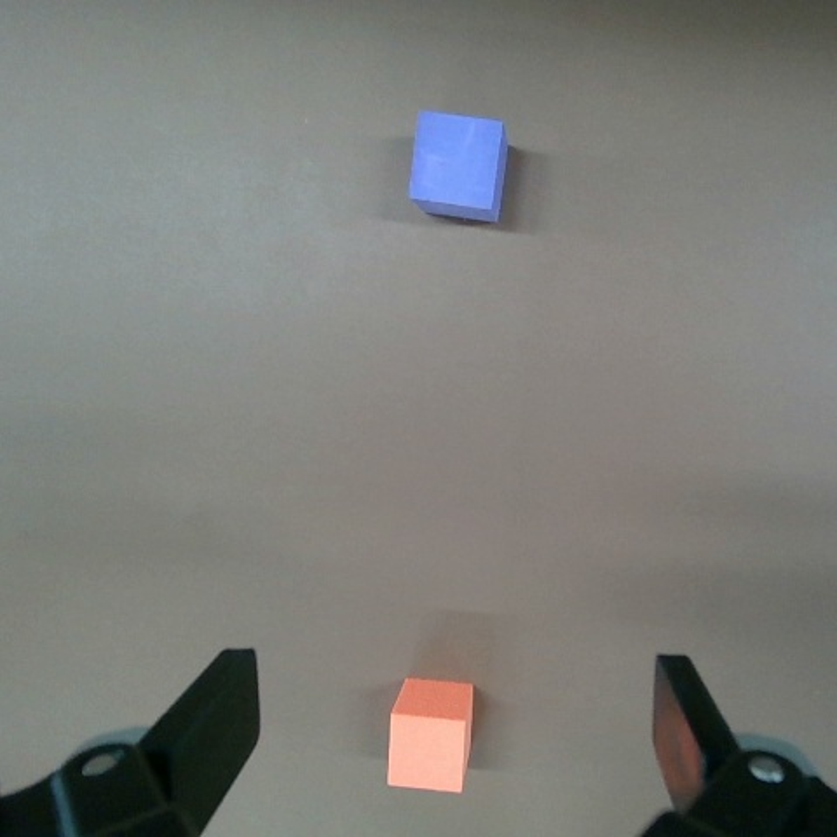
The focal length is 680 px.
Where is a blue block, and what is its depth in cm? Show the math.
Location: (457, 175)
Edge pixels: (413, 160), (503, 172)
Span in the image = √((503 - 413)² + (172 - 160)²) = 91 px
Actual span ≈ 6.3 cm
Distance = focal length · actual span / span in the image = 680 · 6.3 / 91 = 47.1 cm
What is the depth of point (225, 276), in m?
0.55
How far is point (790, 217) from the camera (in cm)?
51.8
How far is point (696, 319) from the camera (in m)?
0.53
